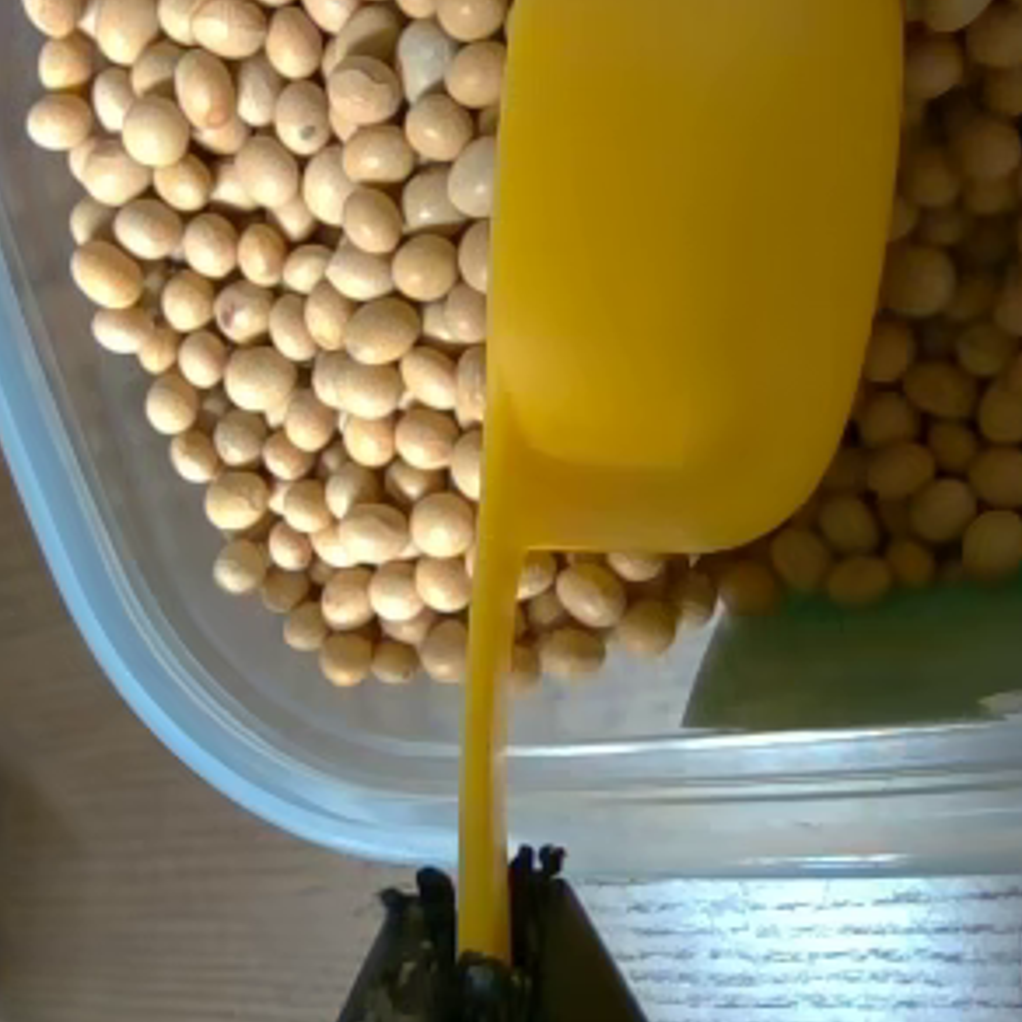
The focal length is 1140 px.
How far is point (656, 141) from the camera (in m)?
0.08
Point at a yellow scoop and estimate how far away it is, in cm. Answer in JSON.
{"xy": [705, 61], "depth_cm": 7.5}
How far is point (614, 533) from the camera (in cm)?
9.0
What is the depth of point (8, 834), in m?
0.26
